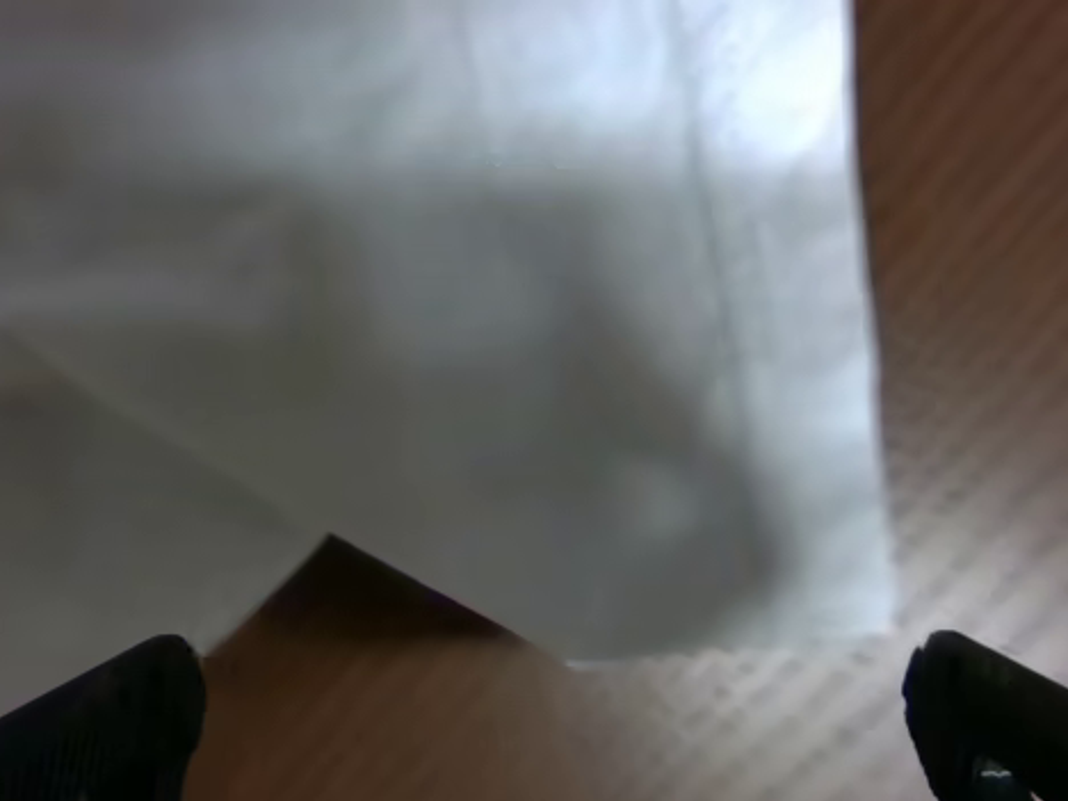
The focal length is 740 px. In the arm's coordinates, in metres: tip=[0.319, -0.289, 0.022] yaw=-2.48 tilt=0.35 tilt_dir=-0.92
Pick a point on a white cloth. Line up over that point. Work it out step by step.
White cloth: at (366, 270)
Where the gripper would land: (551, 593)
Offset right in the image ≈ -0.029 m
Offset up in the image ≈ 0.053 m
Image right, in the arm's axes = (cos(yaw), sin(yaw)) = (cos(-2.48), sin(-2.48)) = (-0.789, -0.614)
Image up, in the arm's axes = (-sin(yaw), cos(yaw)) = (0.614, -0.789)
Move = offset right × image right + offset up × image up = -0.029 × (-0.789, -0.614) + 0.053 × (0.614, -0.789) = (0.055, -0.024) m
Goal = tip + move = (0.319, -0.289) + (0.055, -0.024) = (0.374, -0.313) m
Length of the move = √(0.055² + (-0.024)²) = 0.060 m
Lined up before moving (within 0.02 m)? 0.060 ≥ 0.02, so no
